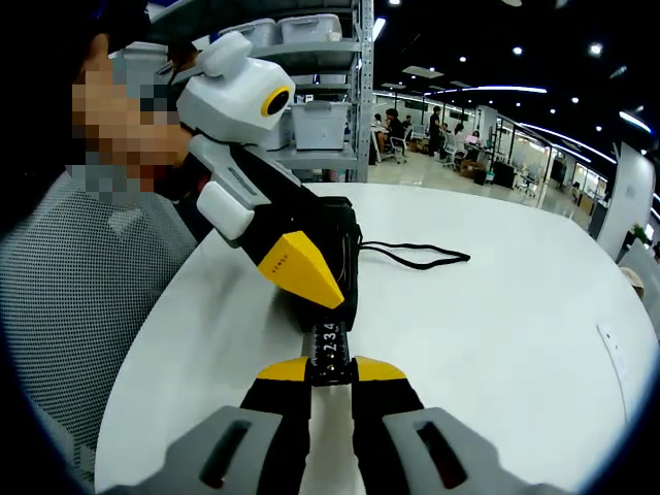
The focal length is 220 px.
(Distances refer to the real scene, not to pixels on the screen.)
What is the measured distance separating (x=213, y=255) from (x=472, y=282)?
1.010 ft

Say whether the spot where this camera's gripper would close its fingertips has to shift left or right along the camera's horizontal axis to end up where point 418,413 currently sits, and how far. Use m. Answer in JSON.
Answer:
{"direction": "right", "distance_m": 0.023}

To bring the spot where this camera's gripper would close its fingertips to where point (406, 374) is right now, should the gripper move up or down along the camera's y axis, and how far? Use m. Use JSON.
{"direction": "down", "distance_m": 0.023}

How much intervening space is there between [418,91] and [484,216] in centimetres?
645.6

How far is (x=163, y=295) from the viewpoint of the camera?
183 millimetres

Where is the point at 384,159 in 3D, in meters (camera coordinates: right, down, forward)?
(1.027, -1.955, 4.077)

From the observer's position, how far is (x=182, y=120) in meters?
0.102

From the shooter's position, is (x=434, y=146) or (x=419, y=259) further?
(x=434, y=146)

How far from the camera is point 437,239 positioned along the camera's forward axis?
27.7cm

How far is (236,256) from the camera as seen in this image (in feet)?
0.794

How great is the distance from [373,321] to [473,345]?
0.091 metres

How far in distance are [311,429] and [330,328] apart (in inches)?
2.72

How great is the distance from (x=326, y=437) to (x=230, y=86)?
222 millimetres

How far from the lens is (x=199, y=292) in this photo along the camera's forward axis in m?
0.191

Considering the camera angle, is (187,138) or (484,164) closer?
(187,138)

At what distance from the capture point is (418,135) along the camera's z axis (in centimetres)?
477.6

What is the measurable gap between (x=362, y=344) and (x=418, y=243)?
0.166 meters

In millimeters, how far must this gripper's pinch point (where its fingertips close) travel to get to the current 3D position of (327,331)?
17

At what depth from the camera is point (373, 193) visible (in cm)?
41.5

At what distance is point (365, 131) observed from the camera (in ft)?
2.600

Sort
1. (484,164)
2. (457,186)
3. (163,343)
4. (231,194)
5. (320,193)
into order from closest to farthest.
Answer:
(231,194), (163,343), (320,193), (457,186), (484,164)

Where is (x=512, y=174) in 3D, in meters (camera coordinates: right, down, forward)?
(3.849, -1.735, 3.306)

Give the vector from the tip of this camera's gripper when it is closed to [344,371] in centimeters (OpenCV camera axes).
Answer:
(0.2, 0.2, -1.9)

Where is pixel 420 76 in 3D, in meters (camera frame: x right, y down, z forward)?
(2.298, -4.743, 4.015)

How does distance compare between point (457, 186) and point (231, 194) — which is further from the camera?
point (457, 186)

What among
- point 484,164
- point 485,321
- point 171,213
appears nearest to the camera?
point 485,321

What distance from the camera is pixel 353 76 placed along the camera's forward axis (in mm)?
1058
